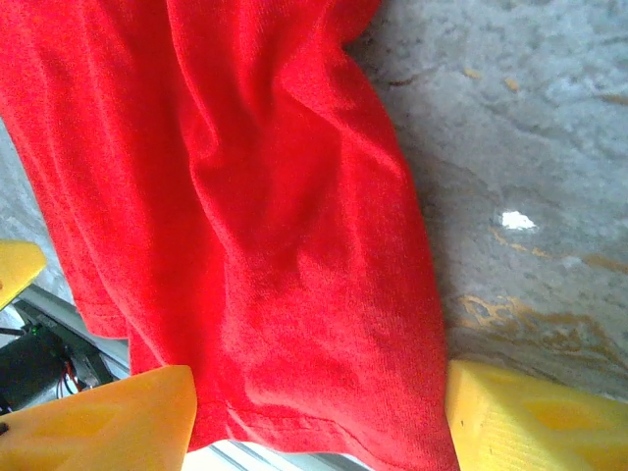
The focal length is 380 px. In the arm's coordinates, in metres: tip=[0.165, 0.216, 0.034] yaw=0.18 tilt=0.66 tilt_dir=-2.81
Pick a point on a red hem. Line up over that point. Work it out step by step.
Red hem: pixel (310, 435)
Spot straight below the gripper: (332, 367)
Gap right in the image ≈ -0.008 m
Gap up in the image ≈ -0.036 m
Image right, in the arm's axes = (cos(yaw), sin(yaw)) = (cos(0.18), sin(0.18)) = (0.984, 0.179)
Image up, in the arm's axes = (-sin(yaw), cos(yaw)) = (-0.179, 0.984)
Move = gap right × image right + gap up × image up = -0.008 × (0.984, 0.179) + (-0.036) × (-0.179, 0.984) = (-0.001, -0.037) m
Goal = tip + move = (0.165, 0.216) + (-0.001, -0.037) = (0.164, 0.179) m
Length of the move = √((-0.001)² + (-0.037)²) = 0.037 m
Lined up already (within 0.02 m)? 0.037 ≥ 0.02, so no
